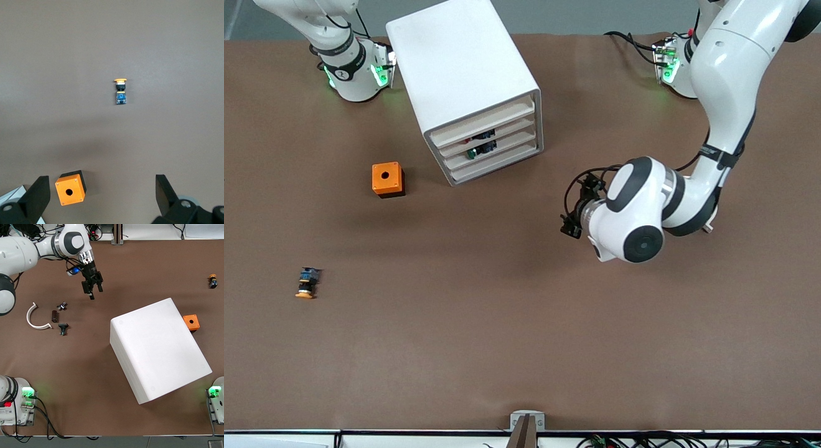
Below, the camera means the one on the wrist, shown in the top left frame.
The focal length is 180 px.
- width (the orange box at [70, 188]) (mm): 87
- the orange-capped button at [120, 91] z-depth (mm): 549
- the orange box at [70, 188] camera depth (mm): 555
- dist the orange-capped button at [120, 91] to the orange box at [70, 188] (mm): 332
